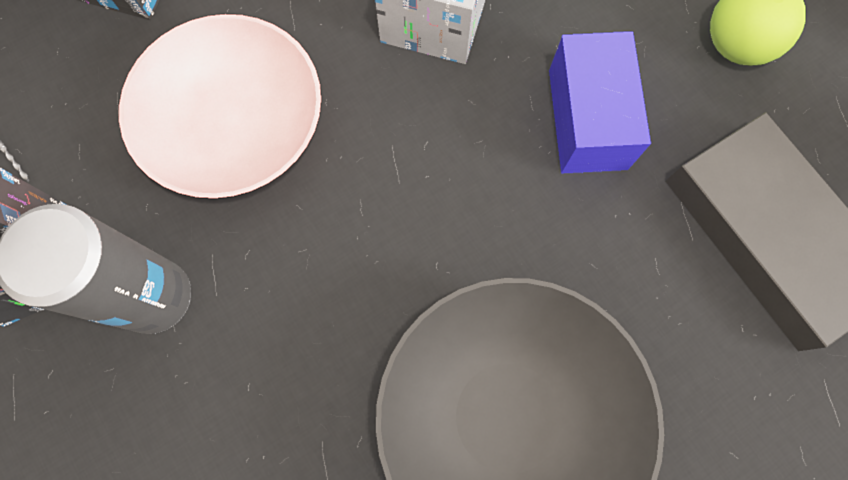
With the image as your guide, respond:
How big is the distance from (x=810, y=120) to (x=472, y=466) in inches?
14.23

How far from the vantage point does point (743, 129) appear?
43.6 centimetres

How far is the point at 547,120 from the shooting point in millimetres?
473

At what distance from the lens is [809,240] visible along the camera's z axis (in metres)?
0.416

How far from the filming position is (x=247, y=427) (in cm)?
41.6

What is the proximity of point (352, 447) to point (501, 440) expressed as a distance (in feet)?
0.325

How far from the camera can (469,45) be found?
473mm

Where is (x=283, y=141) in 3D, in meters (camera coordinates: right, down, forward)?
(-0.104, -0.073, 0.461)

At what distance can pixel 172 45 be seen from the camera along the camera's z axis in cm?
46.4

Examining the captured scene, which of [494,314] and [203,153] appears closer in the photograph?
[494,314]

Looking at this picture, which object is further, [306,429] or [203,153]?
[203,153]

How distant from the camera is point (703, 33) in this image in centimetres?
49.3

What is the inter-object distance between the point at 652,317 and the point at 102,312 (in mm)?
351

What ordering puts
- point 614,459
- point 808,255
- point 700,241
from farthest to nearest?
point 700,241, point 808,255, point 614,459

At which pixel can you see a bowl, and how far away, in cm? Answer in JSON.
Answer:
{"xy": [518, 391], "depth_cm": 41.8}

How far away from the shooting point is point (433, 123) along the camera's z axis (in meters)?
0.473

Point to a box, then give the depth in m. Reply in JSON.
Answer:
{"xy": [774, 228], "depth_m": 0.418}

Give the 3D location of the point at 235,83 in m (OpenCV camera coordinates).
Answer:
(-0.145, -0.120, 0.477)

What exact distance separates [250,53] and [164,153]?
0.329 feet
